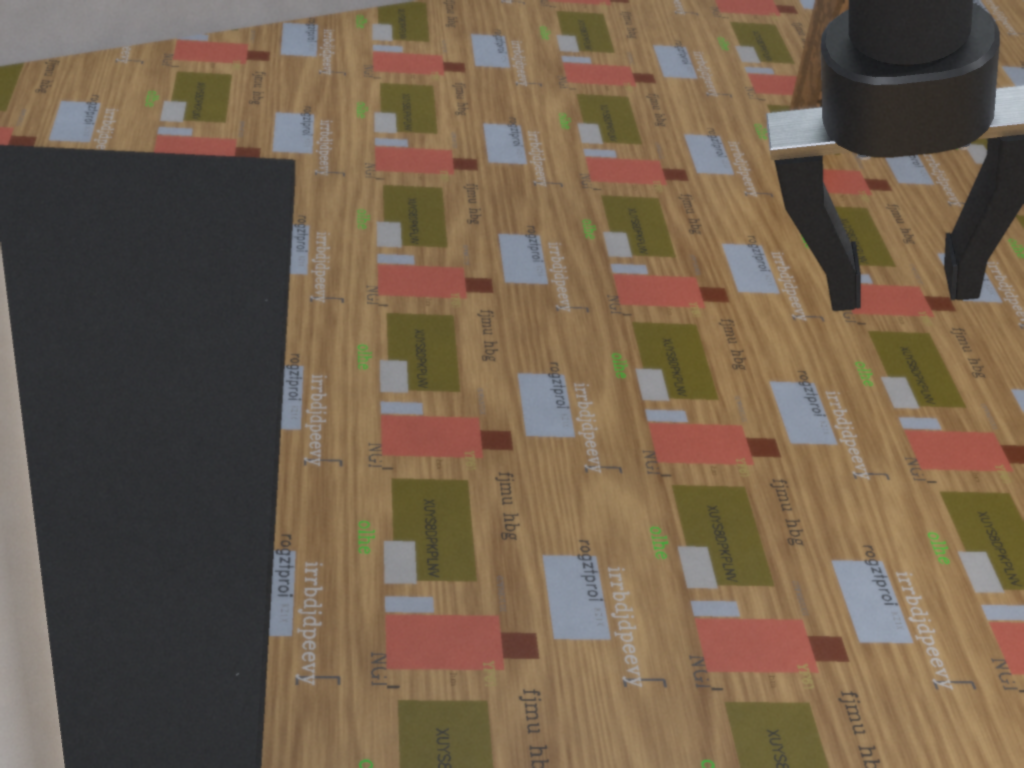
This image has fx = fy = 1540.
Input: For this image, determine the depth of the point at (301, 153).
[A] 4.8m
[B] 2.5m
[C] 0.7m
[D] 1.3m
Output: [B] 2.5m
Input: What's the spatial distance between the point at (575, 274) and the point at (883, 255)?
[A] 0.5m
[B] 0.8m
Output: [A] 0.5m
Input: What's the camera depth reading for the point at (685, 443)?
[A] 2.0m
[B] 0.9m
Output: [A] 2.0m
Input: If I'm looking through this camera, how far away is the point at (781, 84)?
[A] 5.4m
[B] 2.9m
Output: [B] 2.9m
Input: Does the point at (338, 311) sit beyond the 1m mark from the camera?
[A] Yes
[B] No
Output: [A] Yes
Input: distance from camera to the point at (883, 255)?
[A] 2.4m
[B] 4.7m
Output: [A] 2.4m
